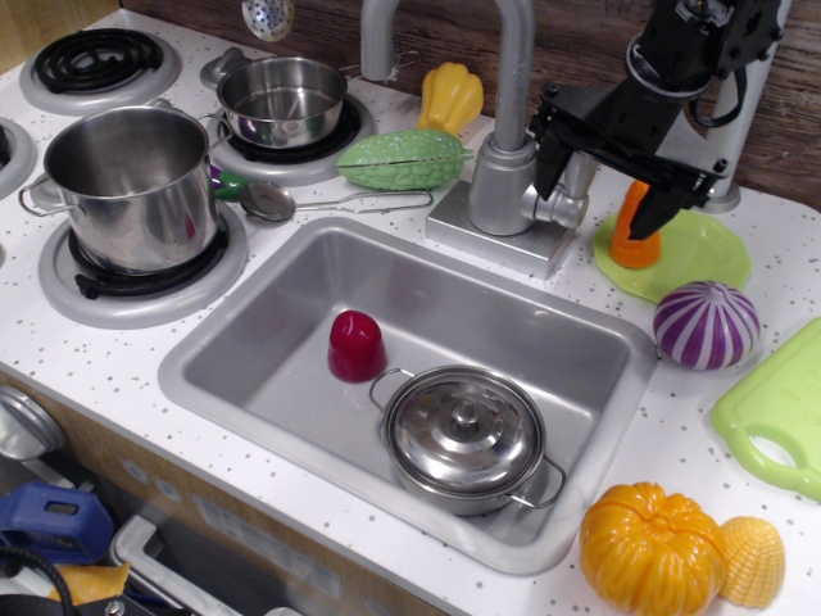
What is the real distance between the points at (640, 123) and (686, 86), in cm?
3.2
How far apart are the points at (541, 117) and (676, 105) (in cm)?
7.7
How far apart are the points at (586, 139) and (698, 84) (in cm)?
7.2
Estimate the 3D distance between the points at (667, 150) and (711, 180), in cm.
2.8
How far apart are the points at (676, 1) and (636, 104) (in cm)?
5.5
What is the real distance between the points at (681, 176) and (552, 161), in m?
0.067
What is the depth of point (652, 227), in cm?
42.3
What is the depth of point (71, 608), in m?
0.255
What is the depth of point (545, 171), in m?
0.428
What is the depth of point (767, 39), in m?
0.332
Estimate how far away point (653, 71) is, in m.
0.349
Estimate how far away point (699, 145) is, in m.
0.391
